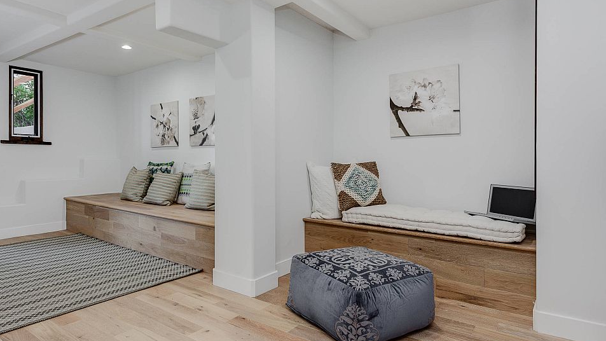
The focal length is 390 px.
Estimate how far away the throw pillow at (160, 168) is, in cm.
518.0
